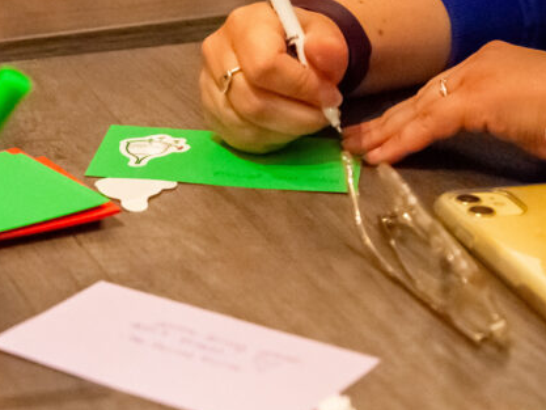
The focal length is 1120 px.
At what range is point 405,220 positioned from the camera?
66cm

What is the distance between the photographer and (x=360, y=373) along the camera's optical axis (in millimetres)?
538

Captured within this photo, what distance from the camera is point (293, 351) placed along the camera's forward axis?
0.55m

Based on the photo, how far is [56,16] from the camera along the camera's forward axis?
109cm

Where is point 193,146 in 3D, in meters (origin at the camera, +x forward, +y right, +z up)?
(0.80, -0.06, 0.04)

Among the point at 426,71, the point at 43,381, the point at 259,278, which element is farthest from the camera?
the point at 426,71

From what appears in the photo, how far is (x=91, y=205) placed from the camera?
0.68 metres

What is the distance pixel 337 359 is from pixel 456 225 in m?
0.16

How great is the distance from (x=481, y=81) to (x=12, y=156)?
33 centimetres

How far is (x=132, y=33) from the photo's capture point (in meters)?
1.05

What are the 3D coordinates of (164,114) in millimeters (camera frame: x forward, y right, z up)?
(862, -84, 70)

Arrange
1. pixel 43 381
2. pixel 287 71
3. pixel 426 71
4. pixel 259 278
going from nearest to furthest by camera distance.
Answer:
pixel 43 381 → pixel 259 278 → pixel 287 71 → pixel 426 71

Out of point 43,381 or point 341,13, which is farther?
point 341,13

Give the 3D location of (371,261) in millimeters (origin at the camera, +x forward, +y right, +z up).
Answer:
(645, 57, -33)

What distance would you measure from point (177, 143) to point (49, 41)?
0.90 feet

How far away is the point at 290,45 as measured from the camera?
807mm

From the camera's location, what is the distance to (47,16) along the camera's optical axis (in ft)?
3.58

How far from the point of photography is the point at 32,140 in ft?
2.64

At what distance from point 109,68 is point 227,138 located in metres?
0.20

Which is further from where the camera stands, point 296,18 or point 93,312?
point 296,18

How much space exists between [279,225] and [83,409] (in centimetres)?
22

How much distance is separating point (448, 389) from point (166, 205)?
0.84ft
